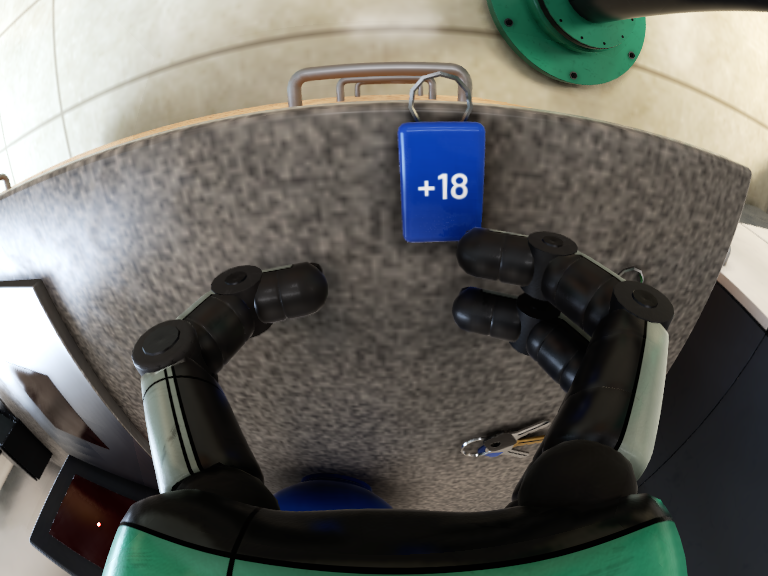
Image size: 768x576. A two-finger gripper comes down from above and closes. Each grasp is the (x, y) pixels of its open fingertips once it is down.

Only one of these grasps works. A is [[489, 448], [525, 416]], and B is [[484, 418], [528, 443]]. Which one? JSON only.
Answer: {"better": "B", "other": "slips"}

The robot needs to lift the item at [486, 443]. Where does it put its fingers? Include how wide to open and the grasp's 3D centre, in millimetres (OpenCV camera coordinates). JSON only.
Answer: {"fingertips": [[492, 422], [519, 442]], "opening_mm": 45, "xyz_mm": [89, 105, 220]}

